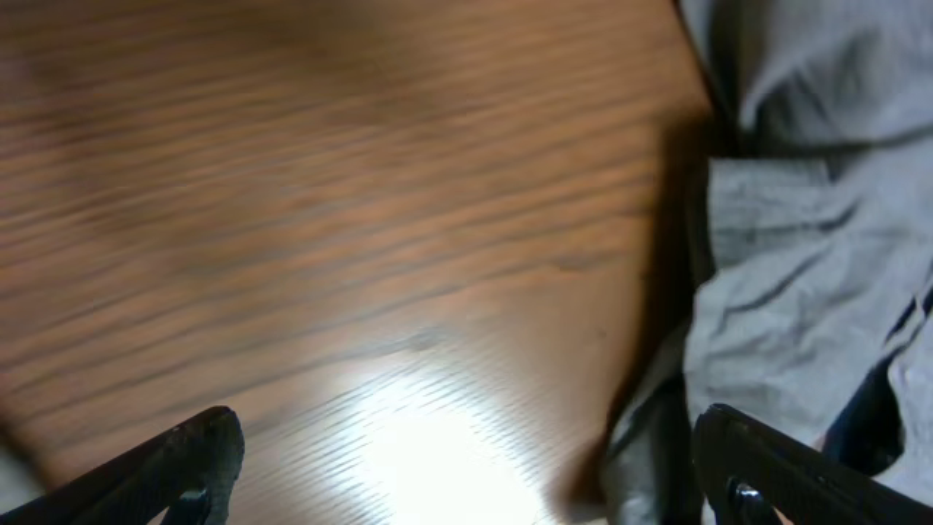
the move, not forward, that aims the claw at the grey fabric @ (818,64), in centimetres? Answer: Right 17 centimeters; up 6 centimeters.
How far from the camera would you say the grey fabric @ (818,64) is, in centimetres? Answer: 23 centimeters.
